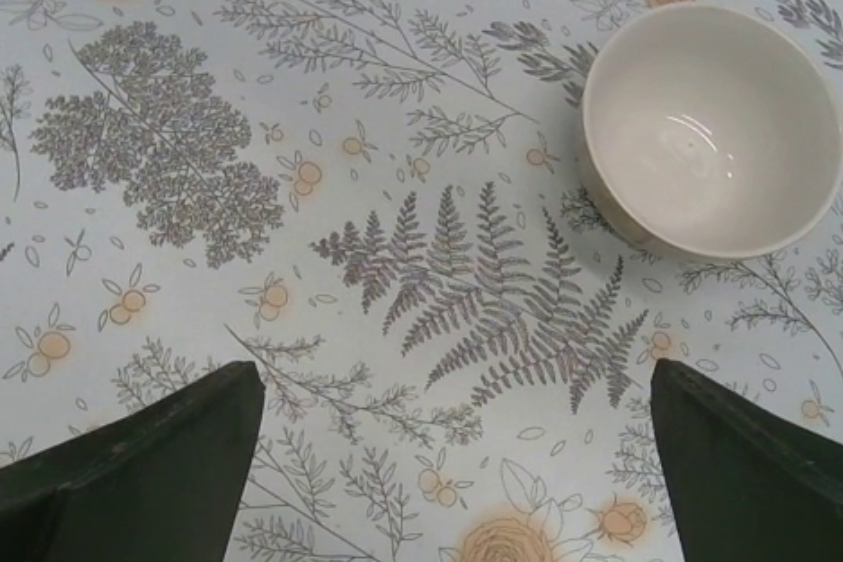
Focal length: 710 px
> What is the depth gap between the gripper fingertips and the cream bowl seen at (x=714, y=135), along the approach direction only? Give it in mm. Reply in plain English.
The gripper's remaining advance to be level with the cream bowl seen at (x=714, y=135) is 207 millimeters.
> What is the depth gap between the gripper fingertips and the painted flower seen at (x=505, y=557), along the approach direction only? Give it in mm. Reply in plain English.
The gripper's remaining advance to be level with the painted flower seen at (x=505, y=557) is 23 millimeters.
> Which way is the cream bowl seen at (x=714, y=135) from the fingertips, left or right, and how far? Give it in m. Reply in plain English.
Compared with the fingertips, the cream bowl seen at (x=714, y=135) sits off to the side by 0.128 meters right.
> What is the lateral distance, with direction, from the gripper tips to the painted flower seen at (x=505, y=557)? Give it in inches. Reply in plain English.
The lateral shift required before the jaws line up with the painted flower seen at (x=505, y=557) is 0.8 inches right.
